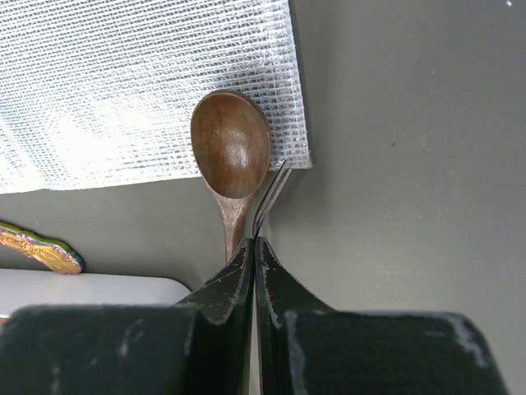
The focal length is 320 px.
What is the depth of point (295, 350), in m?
0.032
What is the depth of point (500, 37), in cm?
10.2
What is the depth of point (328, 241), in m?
0.157
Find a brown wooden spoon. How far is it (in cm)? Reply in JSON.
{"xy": [228, 125], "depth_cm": 12.2}
